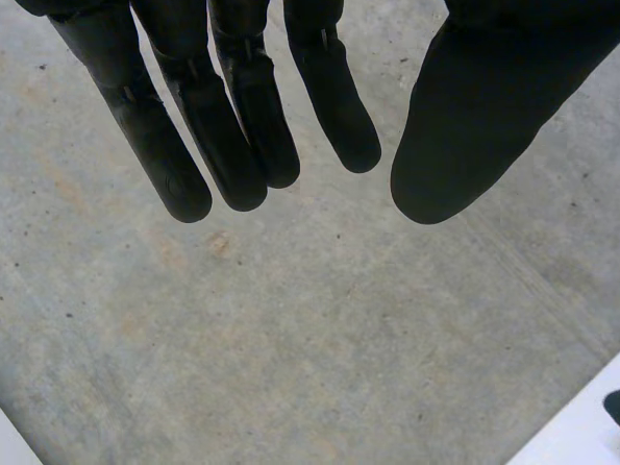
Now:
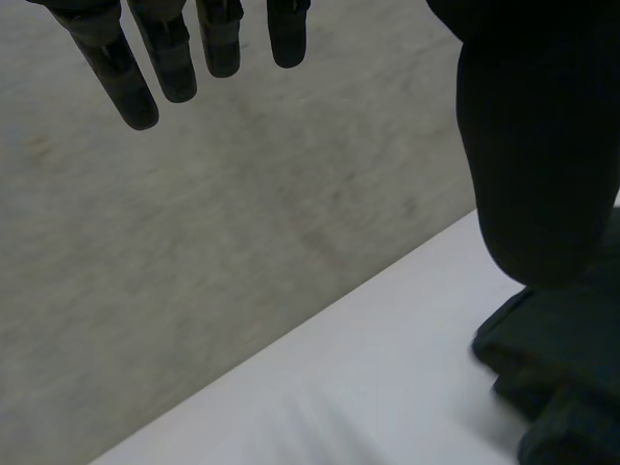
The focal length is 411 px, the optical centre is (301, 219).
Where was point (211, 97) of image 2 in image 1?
[381, 132]
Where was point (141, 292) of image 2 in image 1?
[361, 384]
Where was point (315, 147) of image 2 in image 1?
[526, 153]
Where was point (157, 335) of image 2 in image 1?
[393, 435]
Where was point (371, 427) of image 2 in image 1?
out of view
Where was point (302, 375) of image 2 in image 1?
out of view
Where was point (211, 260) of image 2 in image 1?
[434, 327]
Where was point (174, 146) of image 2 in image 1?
[356, 201]
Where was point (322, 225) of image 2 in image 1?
[566, 250]
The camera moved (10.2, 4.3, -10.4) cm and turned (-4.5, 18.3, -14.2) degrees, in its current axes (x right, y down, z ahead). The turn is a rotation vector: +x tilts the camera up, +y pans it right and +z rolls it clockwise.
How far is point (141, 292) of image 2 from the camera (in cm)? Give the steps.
Match in image 1: (361, 384)
Lens distortion: small
Without the rotation = (361, 384) rotated by (4.5, -18.3, 14.2) degrees = (192, 344)
Parallax in y = 344 - 292 = 52 px
Pixels from centre = 344 - 219 = 125 px
Depth = (focal length * move down - pixels from centre * move ahead) / parallax = (411 * 4.3 - 125 * (-10.4)) / 52 = (1767.3 - (-1300)) / 52 = 3067.3 / 52 = 59.0 cm
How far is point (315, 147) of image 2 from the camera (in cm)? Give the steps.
Match in image 1: (526, 153)
Lens distortion: small
Without the rotation = (526, 153) rotated by (4.5, -18.3, 14.2) degrees = (391, 165)
Parallax in x = 391 - 315 = 76 px
Pixels from centre = 391 - 301 = 90 px
Depth = (focal length * move right - pixels from centre * move ahead) / parallax = (411 * 10.2 - 90 * (-10.4)) / 76 = (4192.2 - (-936)) / 76 = 5128.2 / 76 = 67.5 cm
